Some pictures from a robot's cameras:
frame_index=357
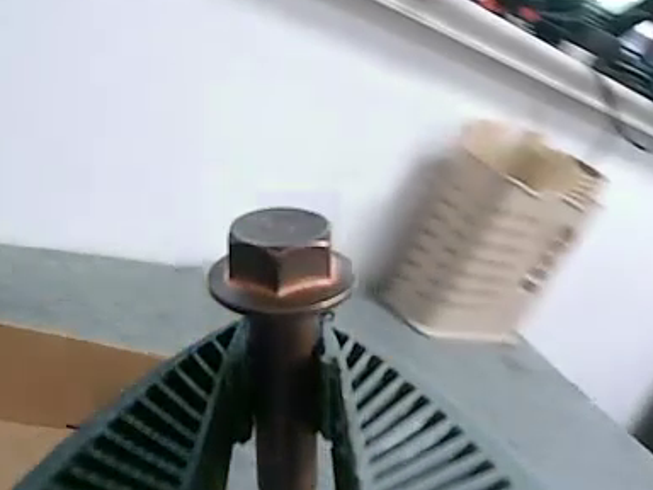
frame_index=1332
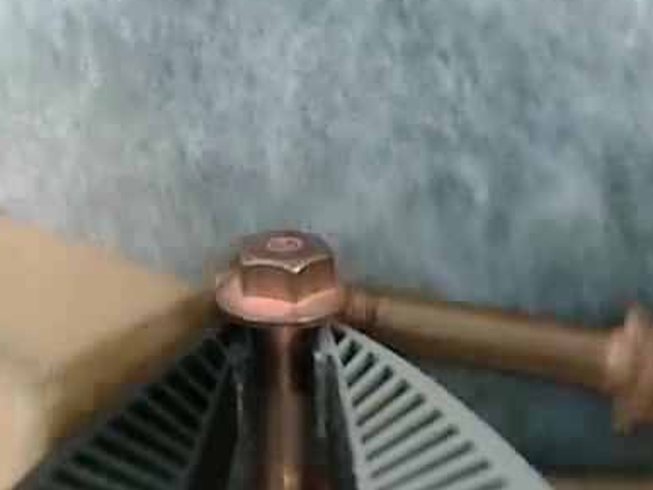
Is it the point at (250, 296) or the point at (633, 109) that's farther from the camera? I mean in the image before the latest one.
point at (633, 109)

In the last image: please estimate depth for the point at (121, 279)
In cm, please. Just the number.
13.2

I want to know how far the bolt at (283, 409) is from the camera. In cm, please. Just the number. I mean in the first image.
12.3

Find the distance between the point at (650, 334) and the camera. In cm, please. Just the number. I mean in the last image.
11.5

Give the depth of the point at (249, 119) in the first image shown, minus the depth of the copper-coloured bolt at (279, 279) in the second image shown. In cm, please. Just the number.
42.2

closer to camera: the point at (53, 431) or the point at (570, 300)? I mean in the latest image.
point at (53, 431)

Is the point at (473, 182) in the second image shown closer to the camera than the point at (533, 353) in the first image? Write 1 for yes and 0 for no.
1

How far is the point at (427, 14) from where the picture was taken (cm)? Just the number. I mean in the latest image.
12.0

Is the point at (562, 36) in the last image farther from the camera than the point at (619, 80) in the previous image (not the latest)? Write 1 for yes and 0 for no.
0

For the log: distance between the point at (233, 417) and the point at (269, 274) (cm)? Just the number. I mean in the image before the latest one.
2.3

